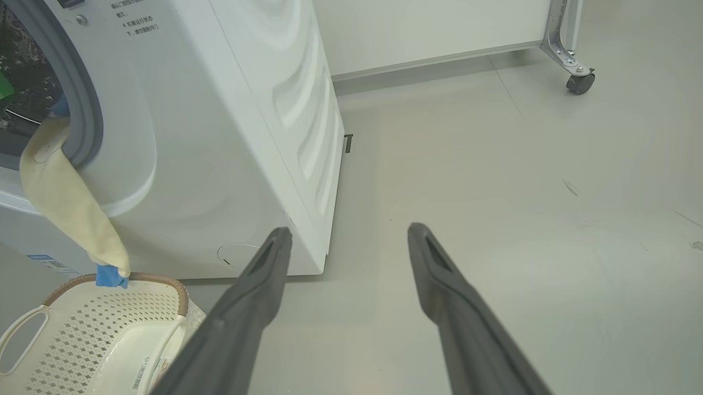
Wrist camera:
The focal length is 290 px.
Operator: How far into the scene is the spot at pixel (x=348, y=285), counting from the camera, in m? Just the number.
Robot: 0.512
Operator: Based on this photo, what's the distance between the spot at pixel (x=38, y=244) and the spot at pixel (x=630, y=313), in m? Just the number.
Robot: 0.940
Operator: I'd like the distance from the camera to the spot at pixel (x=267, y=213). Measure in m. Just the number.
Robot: 0.382
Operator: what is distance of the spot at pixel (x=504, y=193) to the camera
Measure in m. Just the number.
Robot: 0.566
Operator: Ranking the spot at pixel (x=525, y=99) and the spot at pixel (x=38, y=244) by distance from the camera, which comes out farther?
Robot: spot at pixel (x=525, y=99)
